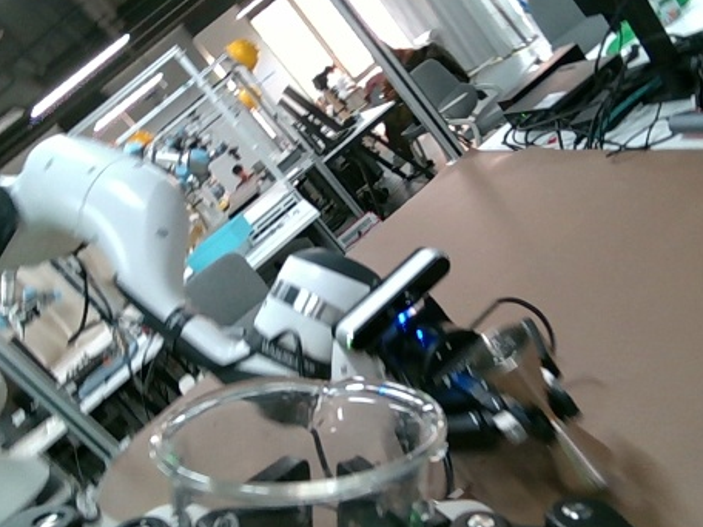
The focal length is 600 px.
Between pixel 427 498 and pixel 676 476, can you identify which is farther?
pixel 676 476

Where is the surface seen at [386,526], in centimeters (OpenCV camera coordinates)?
(0.6, 4.7, 10.7)

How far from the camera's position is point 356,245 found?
60.32 inches

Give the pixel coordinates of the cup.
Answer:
(299, 472)

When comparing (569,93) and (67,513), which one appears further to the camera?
(569,93)

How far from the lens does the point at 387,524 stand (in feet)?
0.351

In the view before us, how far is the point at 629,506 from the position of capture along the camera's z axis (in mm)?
423

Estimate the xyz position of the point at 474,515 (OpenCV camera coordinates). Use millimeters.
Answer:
(24, 49, 116)

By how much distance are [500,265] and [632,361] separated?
35.3 cm

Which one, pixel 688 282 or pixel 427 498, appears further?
pixel 688 282

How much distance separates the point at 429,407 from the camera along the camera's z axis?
0.441 ft

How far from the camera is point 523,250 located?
2.839 ft

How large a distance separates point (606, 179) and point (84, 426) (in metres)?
1.341

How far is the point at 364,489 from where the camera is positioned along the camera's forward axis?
10.7 centimetres

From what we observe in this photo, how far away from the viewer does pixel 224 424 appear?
0.139 metres

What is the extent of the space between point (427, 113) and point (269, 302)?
1.056 metres

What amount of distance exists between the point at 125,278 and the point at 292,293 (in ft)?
0.574

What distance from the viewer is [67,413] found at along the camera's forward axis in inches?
59.05
